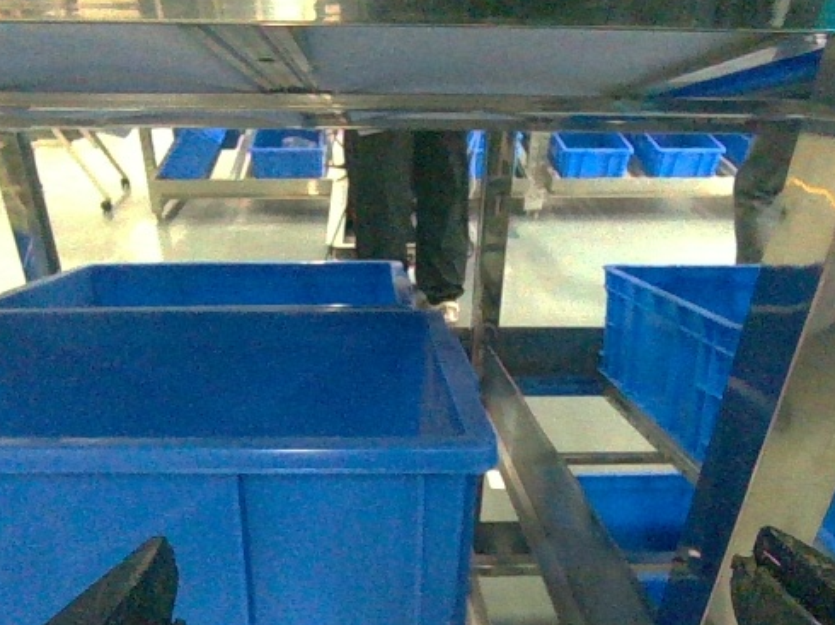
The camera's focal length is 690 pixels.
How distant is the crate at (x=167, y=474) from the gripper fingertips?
About 0.291 m

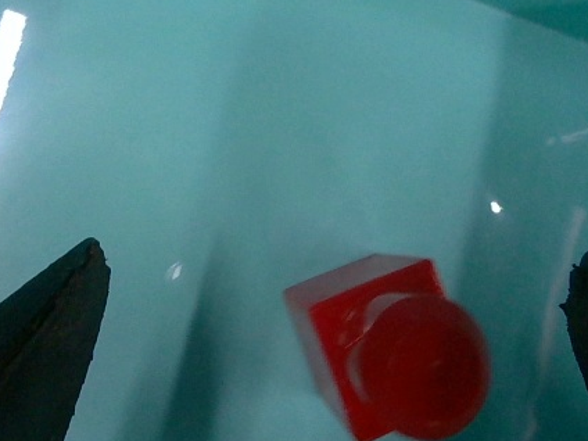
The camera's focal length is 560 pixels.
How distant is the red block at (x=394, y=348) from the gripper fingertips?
About 0.017 m

